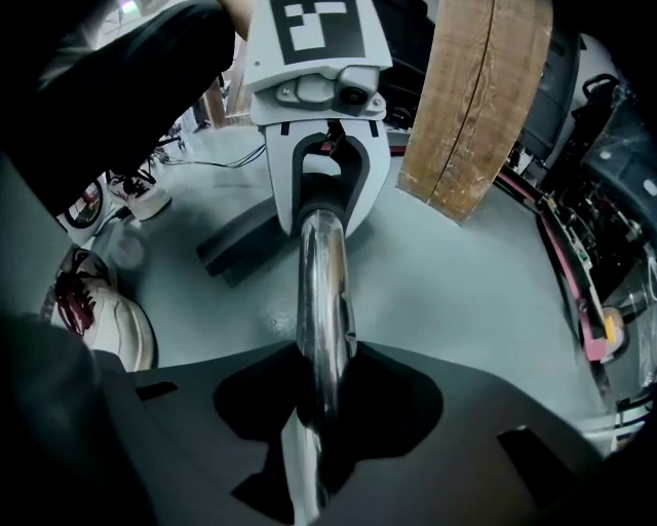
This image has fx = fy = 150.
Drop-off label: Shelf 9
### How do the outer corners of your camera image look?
The corners look very dark, especially towards the top.

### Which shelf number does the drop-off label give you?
The label gives shelf number 9.

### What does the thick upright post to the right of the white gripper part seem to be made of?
It seems to be made of wood.

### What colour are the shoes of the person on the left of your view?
Mostly white or cream

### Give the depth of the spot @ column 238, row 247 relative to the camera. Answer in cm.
13.6cm

